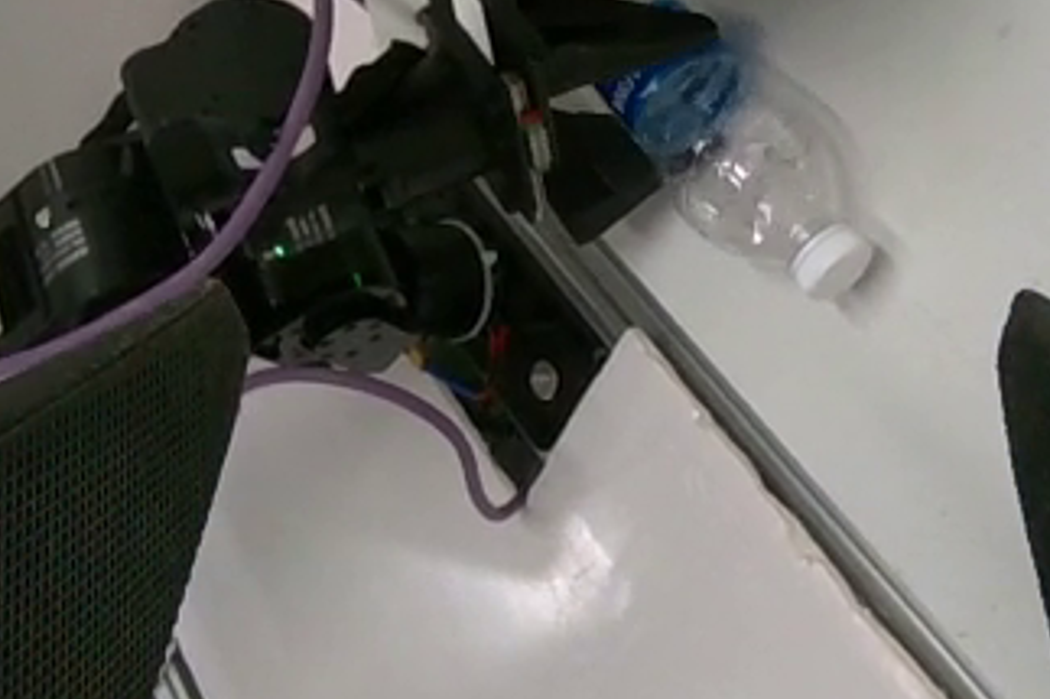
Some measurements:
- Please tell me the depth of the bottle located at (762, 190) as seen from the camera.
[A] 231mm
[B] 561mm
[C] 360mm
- B
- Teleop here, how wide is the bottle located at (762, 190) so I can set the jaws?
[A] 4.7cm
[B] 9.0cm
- B
